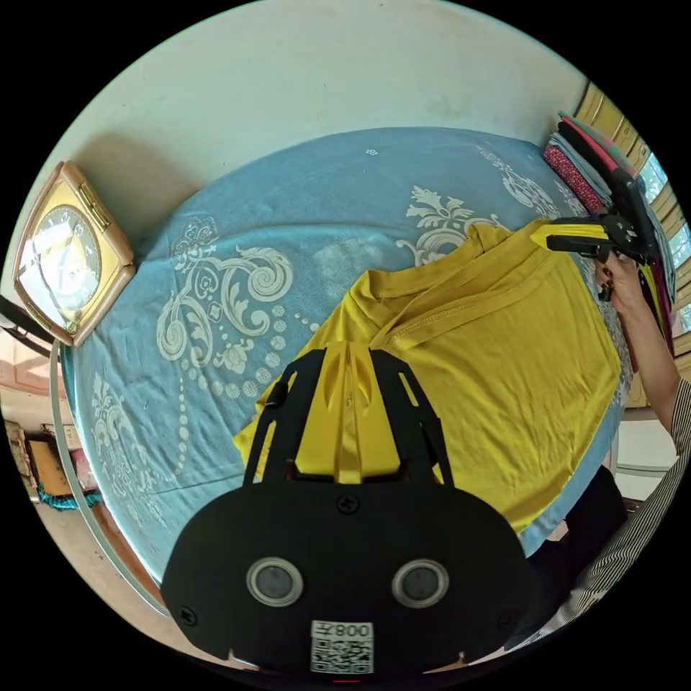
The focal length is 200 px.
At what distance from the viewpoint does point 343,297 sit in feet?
0.932

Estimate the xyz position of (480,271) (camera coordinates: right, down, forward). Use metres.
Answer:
(0.232, -0.138, 0.293)

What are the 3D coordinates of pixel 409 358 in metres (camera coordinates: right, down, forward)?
(0.084, 0.011, 0.268)

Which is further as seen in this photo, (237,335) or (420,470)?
(237,335)

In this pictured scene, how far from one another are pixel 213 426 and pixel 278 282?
0.255m

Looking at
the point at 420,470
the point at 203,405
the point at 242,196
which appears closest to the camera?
the point at 420,470

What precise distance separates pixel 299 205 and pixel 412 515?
445 millimetres

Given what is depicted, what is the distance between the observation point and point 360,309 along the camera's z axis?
0.277 meters

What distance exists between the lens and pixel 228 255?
315 millimetres

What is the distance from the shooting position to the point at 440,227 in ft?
1.032

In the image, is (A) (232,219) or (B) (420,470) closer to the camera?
(B) (420,470)

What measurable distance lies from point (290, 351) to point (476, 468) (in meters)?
0.326

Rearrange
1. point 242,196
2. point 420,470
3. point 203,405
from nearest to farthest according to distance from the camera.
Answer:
point 420,470
point 203,405
point 242,196

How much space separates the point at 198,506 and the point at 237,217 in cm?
57.0

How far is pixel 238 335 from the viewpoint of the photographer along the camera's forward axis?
0.291 meters

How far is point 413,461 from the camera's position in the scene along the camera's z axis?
6.2 cm

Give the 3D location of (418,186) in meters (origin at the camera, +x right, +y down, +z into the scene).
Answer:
(0.152, -0.349, 0.332)

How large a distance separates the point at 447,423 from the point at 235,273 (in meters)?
0.408

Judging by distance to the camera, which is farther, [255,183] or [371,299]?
[255,183]

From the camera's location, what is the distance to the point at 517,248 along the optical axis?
0.292 m

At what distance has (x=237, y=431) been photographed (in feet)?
0.881

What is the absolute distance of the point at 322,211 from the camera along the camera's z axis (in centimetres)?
32.2

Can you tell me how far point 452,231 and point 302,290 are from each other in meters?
0.299
